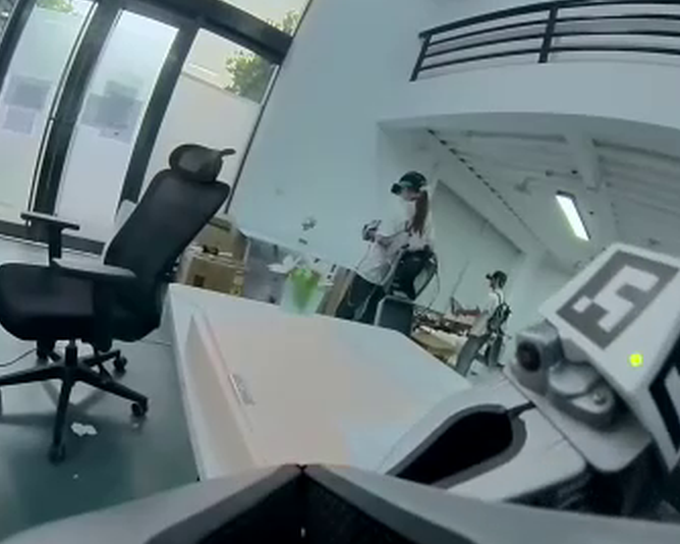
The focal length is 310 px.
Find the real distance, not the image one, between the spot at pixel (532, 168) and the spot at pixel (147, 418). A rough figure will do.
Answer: Looks like 400 centimeters.
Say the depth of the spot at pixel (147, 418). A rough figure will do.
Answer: Somewhere near 101 centimeters.
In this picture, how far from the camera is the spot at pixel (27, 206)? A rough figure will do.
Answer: 186 centimeters from the camera.
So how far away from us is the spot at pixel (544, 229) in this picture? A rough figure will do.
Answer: It's about 468 centimeters away.
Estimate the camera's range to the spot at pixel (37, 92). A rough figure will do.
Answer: 166 centimeters.
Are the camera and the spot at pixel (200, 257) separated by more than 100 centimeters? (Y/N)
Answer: Y
